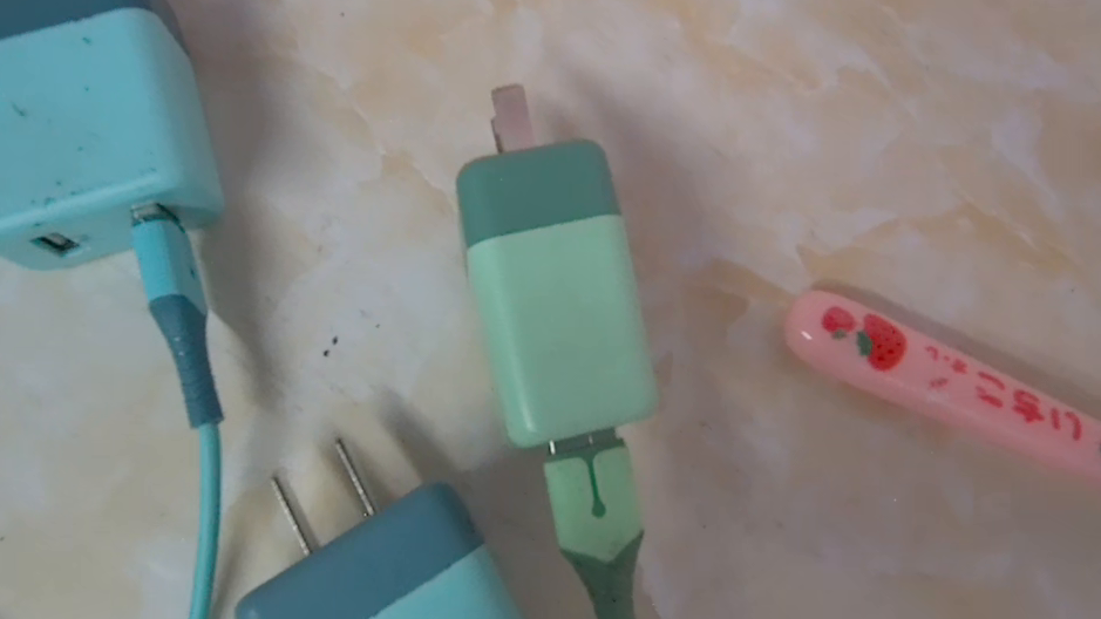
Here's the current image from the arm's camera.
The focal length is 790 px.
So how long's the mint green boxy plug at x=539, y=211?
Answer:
Approx. 0.045 m.
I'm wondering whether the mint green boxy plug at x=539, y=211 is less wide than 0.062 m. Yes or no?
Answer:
Yes.
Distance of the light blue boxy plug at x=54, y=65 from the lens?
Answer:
Approx. 0.140 m.
